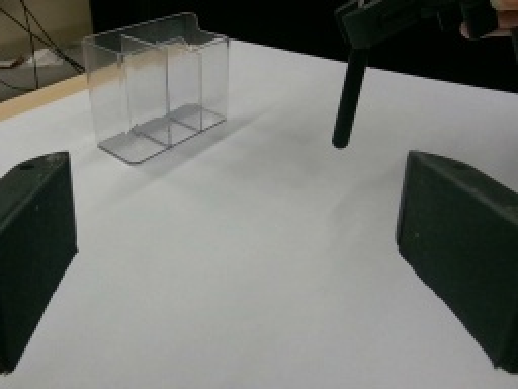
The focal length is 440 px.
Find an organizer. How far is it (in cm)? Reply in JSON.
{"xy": [156, 61], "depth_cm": 35.5}
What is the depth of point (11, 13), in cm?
164.9
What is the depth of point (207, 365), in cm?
21.9
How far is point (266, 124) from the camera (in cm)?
44.8
